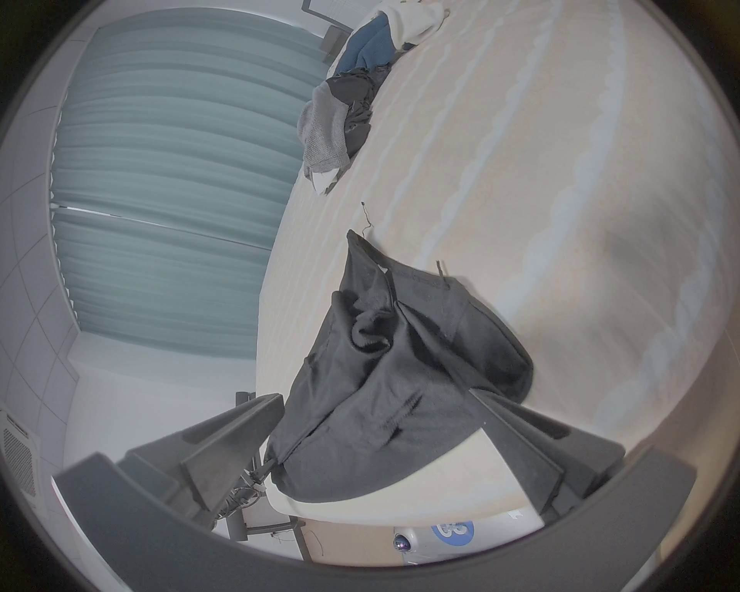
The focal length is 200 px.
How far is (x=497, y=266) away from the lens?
0.104 m

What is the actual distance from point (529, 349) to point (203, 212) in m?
1.898

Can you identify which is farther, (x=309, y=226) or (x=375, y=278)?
(x=309, y=226)

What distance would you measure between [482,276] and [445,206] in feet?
0.220

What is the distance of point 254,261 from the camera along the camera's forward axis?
1.634 metres

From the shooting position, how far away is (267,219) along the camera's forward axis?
4.781ft

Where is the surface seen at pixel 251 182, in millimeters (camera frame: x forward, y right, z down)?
(1230, -883, -850)

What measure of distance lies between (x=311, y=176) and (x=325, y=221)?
0.531ft

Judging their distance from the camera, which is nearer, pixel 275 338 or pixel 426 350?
pixel 426 350

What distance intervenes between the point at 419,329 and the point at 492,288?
5.2 cm

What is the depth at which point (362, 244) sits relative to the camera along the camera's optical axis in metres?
0.204

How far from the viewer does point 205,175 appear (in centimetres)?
105.0

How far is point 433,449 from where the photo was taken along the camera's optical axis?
0.348 ft

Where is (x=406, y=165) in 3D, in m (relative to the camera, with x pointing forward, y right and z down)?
(0.193, 0.040, -0.142)

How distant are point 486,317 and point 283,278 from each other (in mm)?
674

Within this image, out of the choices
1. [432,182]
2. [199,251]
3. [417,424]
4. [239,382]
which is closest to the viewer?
[417,424]

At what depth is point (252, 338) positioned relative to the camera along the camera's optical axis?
2.188 metres

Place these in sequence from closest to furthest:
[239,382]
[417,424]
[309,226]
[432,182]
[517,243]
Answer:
[517,243]
[417,424]
[432,182]
[309,226]
[239,382]

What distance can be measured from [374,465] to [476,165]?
10.05 inches

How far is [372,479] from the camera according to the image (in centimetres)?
14.0

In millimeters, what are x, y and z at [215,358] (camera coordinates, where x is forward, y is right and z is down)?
(2111, -1976, 797)

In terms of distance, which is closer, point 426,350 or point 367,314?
point 426,350

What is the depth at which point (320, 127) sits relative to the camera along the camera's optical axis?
11.04 inches
